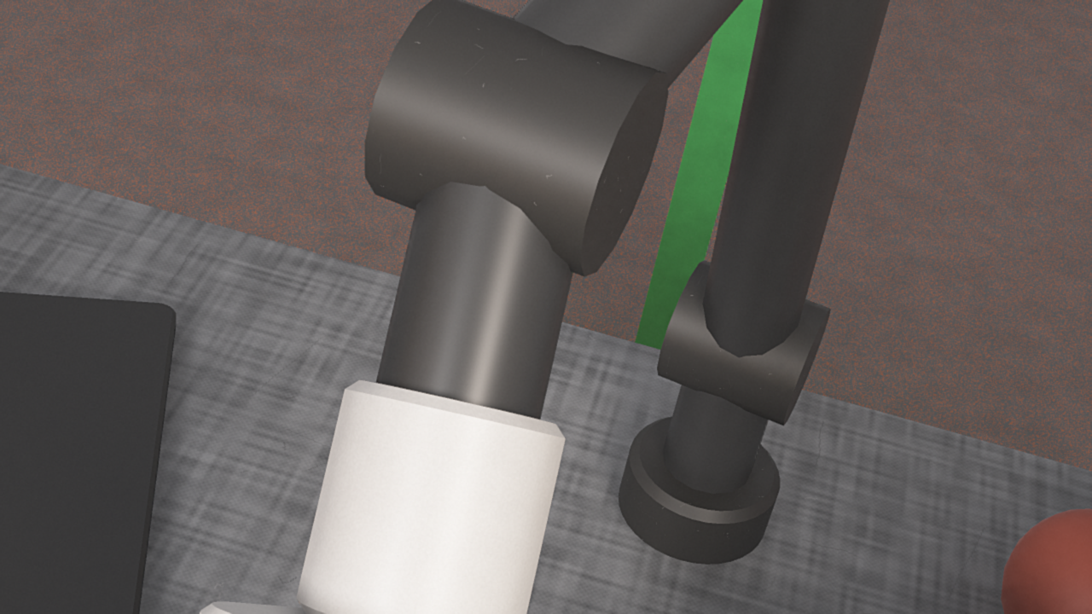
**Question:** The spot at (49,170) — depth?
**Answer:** 2.5 metres.

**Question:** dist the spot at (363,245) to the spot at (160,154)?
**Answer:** 0.4 metres.

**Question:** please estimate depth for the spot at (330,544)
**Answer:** 0.4 metres.

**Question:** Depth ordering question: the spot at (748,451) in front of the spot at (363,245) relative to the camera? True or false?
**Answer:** True.

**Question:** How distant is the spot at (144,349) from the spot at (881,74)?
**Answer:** 2.5 metres.

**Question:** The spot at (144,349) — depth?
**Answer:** 0.8 metres.

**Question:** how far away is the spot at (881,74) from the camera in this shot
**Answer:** 3.2 metres.

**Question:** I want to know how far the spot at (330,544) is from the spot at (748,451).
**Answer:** 0.4 metres.

